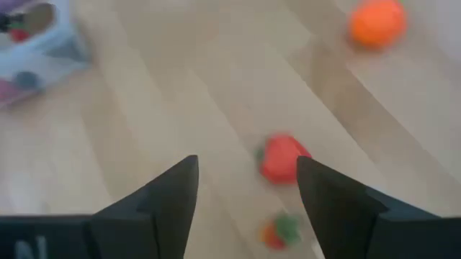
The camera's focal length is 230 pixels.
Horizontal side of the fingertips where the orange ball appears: right
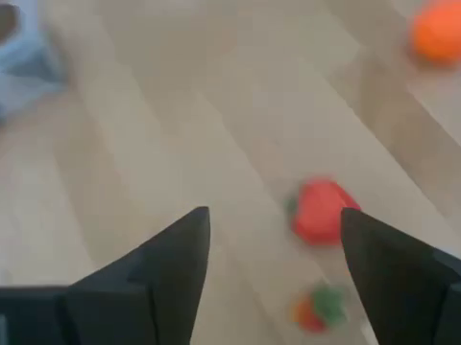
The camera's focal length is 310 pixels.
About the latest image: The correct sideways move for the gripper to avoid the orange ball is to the left.
